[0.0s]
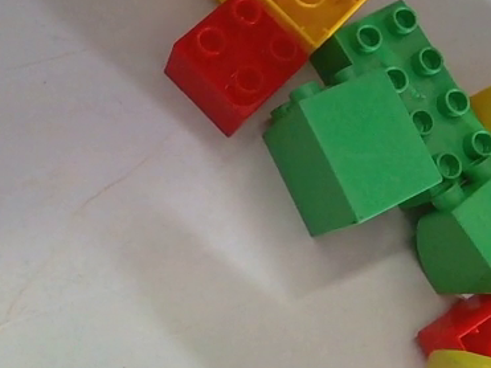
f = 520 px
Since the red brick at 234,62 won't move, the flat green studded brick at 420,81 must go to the left in the image to meet it.
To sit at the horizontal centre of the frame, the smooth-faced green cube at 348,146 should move left.
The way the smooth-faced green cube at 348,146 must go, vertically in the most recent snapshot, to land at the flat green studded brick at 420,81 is up.
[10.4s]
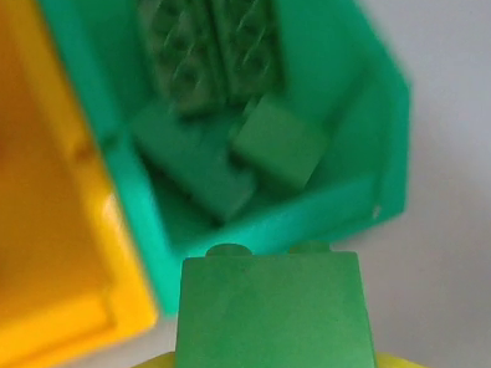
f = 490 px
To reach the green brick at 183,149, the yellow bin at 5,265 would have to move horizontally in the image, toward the right.
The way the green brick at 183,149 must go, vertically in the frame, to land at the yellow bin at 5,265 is down.
